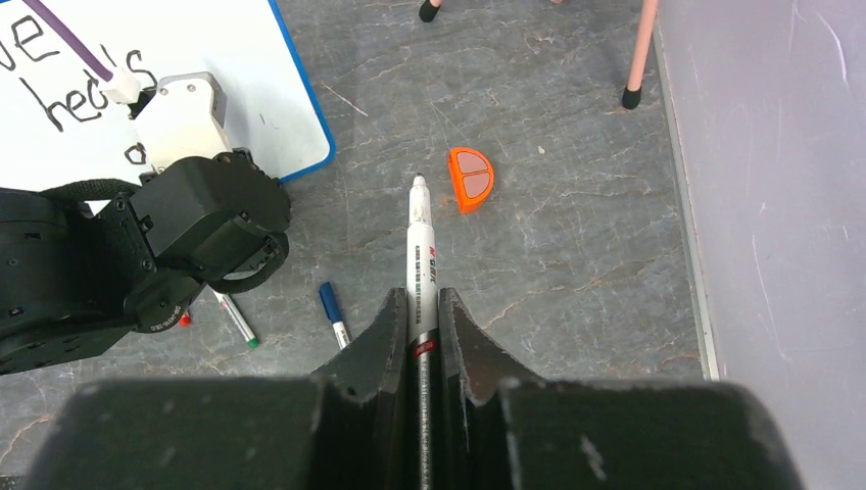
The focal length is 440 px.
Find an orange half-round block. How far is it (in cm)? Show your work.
Location: (470, 167)
Opposite edges: (466, 147), (479, 207)
Apparent size = √((479 − 466)² + (207 − 147)²) = 61 px
Physical size ≈ 6.5 cm
Distance from the camera = focal length × physical size ÷ apparent size = 440 × 6.5 ÷ 61 = 46.9 cm
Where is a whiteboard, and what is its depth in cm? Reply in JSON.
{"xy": [67, 133], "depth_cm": 36.9}
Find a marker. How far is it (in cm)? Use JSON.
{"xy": [326, 291], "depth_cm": 43.9}
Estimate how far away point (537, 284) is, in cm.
46.0
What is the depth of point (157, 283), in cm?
22.9
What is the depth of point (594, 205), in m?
0.483
